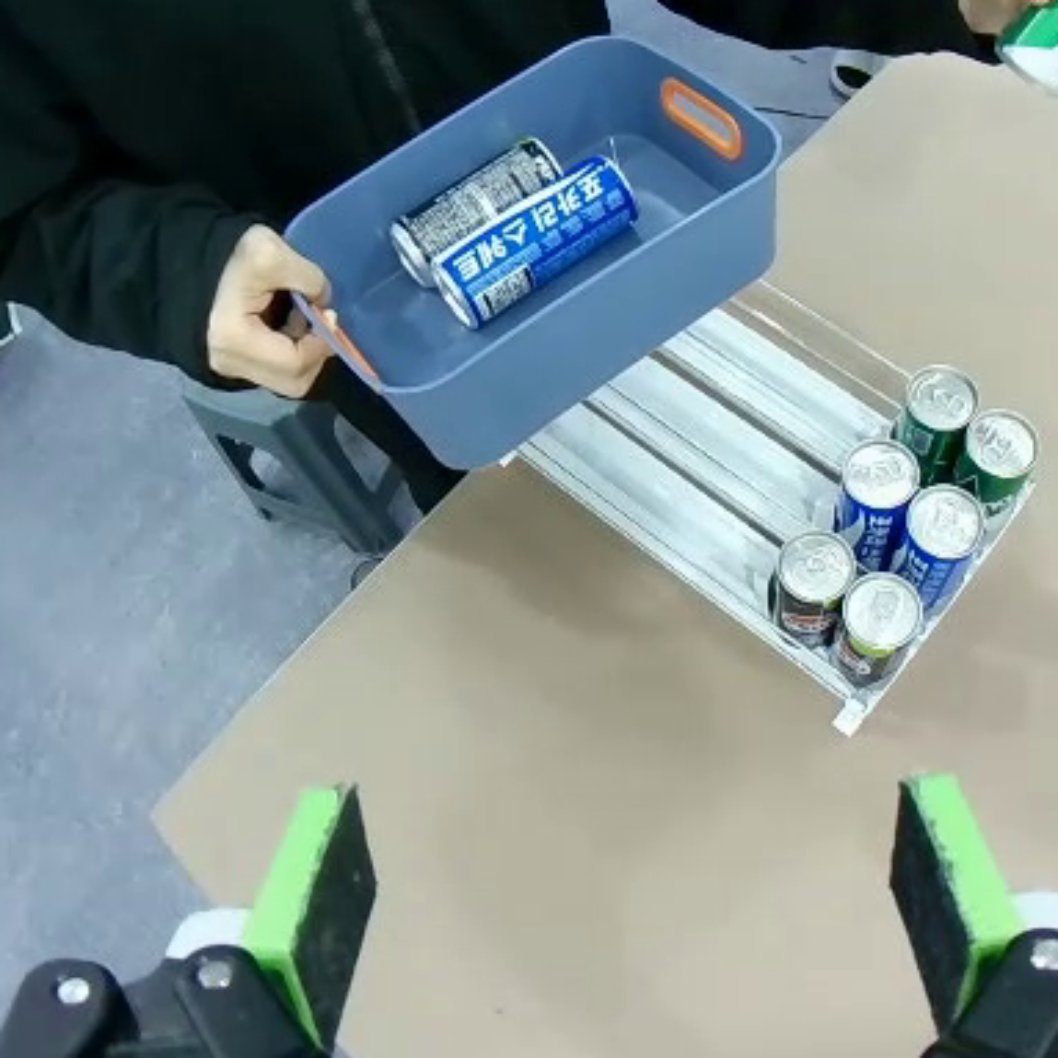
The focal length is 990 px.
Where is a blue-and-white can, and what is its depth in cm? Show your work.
Location: (523, 249)
Endpoints: (448, 299), (625, 181)
Apparent size = sqrt((625 - 448)^2 + (299 - 181)^2) = 213 px
Physical size ≈ 13.4 cm
Distance = focal length * physical size / apparent size = 990 * 13.4 / 213 = 62.3 cm
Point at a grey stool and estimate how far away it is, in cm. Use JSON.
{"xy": [332, 498], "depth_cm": 162.8}
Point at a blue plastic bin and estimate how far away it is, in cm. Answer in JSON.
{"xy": [694, 153], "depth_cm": 65.6}
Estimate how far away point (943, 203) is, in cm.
90.5
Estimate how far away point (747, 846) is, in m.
0.688
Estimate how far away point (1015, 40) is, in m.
0.476
